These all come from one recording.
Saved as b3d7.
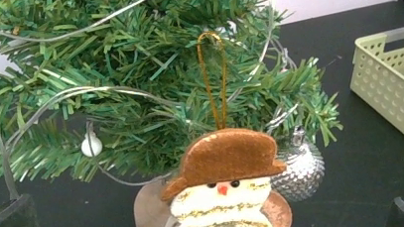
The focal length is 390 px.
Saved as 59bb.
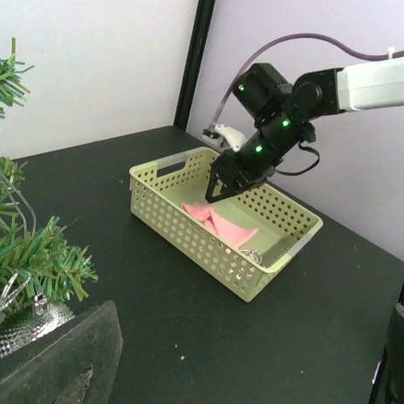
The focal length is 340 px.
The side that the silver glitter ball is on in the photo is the left.
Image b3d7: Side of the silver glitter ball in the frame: right.
